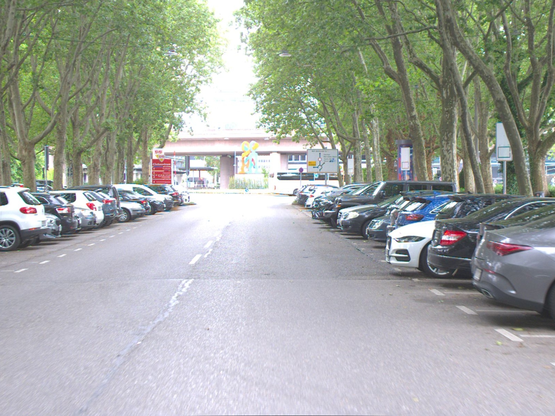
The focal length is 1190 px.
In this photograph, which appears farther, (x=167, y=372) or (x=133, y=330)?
(x=133, y=330)

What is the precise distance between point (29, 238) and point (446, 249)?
49.6 feet

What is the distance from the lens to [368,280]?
64.6ft

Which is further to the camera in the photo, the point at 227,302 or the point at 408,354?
the point at 227,302

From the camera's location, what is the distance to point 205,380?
9305 mm

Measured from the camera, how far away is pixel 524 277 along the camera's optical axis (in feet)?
41.6

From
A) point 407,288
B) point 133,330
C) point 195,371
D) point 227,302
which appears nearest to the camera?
point 195,371

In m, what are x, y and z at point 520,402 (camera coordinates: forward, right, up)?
(8.58, 1.76, -1.40)

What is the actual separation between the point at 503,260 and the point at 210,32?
66569mm

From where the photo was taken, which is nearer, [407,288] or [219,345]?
[219,345]

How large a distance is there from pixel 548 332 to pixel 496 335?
2.49 ft

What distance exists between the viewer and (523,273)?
500 inches

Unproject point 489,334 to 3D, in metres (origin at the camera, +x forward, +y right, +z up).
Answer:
(12.48, 2.22, -1.32)

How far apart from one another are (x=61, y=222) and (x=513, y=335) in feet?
64.8

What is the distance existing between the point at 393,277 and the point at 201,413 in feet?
40.6

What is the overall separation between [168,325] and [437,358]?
3.48 metres

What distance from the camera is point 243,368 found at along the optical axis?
9.94 meters

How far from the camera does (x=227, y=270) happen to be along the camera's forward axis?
21.8 metres

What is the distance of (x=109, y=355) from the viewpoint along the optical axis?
35.2 feet

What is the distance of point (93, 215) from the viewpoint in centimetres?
4036

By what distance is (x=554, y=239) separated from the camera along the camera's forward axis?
12.8 metres

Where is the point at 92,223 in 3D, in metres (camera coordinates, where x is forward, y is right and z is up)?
(38.69, -6.03, -0.49)

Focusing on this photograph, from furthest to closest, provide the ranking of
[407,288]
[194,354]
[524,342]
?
[407,288]
[524,342]
[194,354]
